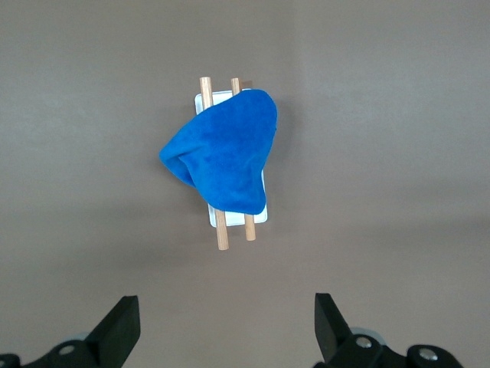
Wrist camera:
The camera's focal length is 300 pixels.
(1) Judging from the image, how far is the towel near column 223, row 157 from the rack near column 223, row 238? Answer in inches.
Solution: 5
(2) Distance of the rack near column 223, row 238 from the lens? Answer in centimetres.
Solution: 43
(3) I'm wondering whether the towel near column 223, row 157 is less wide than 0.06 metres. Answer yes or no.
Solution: No
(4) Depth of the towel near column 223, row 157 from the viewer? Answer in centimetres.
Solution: 40
